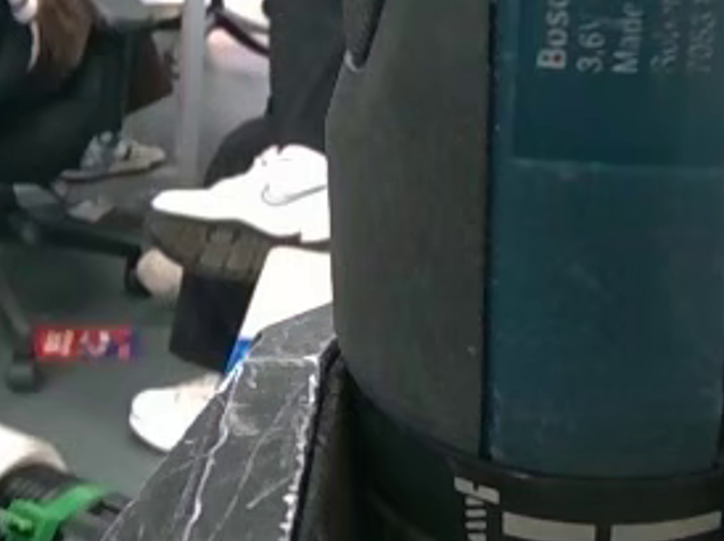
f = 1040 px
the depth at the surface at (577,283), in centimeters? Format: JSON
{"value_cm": 6.2}

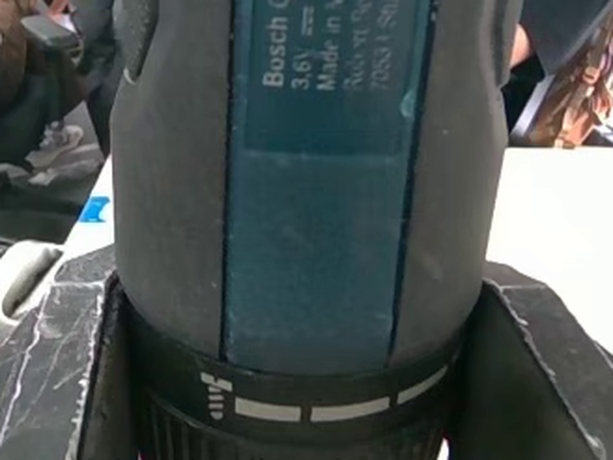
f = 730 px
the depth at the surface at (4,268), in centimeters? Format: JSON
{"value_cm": 27.2}

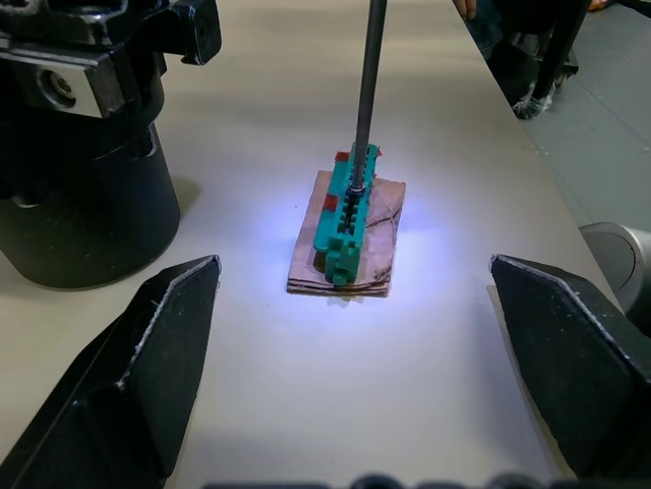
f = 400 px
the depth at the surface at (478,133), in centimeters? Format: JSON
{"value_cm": 16.4}

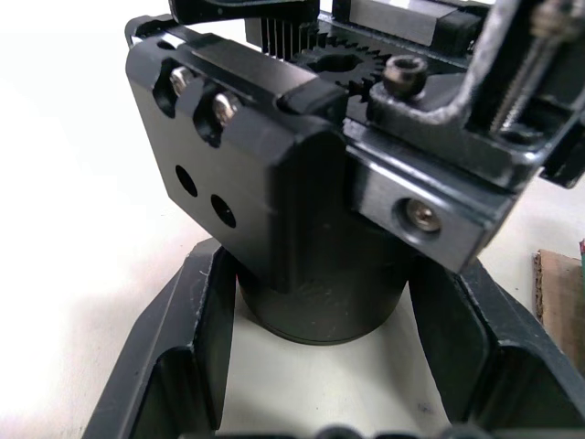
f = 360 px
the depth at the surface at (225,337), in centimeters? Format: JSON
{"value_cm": 7.1}

